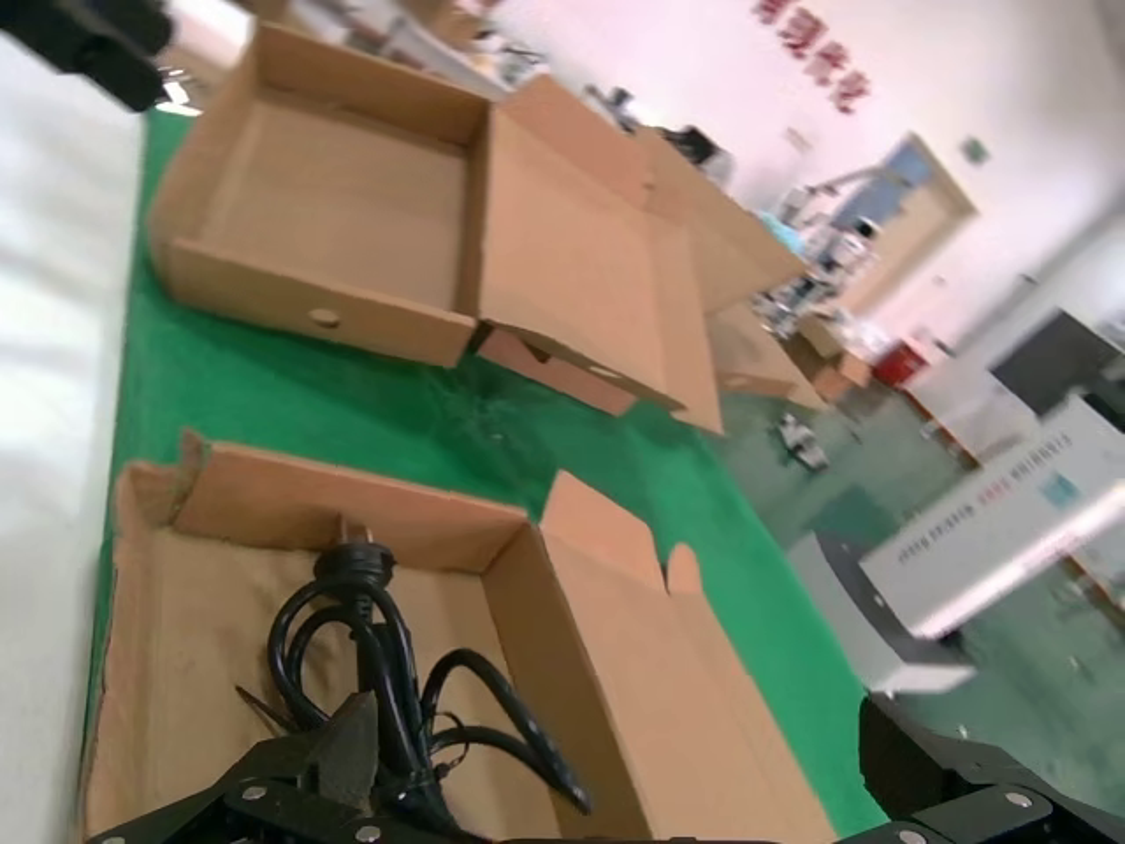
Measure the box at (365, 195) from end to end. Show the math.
Physical size ~ 42.4 cm
Edge pixels: (176, 157), (690, 261)
Size in the image = sqrt((690 - 176)**2 + (261 - 157)**2) = 524 px
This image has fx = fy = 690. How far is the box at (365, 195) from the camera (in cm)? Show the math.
Depth = focal length * physical size / size in the image = 690 * 42.4 / 524 = 55.8 cm
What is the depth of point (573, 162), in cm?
61.3
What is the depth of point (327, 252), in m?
0.482
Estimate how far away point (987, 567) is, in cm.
203.7
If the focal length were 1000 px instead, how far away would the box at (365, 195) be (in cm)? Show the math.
Depth = focal length * physical size / size in the image = 1000 * 42.4 / 524 = 80.9 cm
